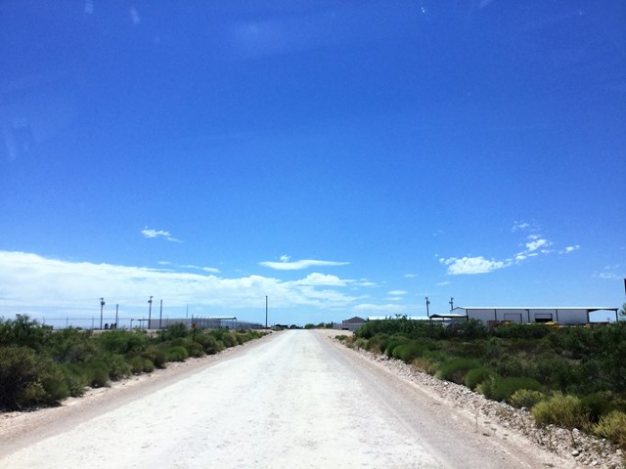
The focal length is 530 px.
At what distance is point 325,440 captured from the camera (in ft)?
32.8

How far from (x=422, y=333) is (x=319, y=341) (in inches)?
584

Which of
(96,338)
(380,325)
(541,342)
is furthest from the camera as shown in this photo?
(380,325)

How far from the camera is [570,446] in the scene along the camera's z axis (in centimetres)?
981

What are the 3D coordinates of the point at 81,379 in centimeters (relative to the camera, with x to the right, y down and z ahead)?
(-801, 503, 1830)

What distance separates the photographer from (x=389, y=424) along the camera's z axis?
38.6ft

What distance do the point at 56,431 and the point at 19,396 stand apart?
15.3 ft

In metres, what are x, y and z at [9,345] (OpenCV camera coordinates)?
(-11.82, 4.32, 20.56)

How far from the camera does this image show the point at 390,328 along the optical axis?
67.4m

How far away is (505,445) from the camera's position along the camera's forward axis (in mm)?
10164

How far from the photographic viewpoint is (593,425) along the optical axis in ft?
34.3

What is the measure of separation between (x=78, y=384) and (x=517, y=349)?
34275 mm

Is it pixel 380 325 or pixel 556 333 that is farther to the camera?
pixel 380 325

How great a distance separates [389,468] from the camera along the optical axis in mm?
7926

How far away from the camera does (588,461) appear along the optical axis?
8.88 meters

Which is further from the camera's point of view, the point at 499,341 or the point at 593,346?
the point at 499,341

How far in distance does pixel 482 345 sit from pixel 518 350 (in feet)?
12.6

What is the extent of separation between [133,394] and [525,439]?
1225cm

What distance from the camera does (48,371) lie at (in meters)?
16.6

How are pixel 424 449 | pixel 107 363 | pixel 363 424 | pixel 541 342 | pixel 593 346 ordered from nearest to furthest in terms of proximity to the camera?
pixel 424 449
pixel 363 424
pixel 593 346
pixel 107 363
pixel 541 342

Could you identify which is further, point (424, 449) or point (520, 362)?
point (520, 362)

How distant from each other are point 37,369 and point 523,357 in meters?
27.8

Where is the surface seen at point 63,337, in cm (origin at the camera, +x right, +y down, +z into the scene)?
(-1263, 521, 2669)
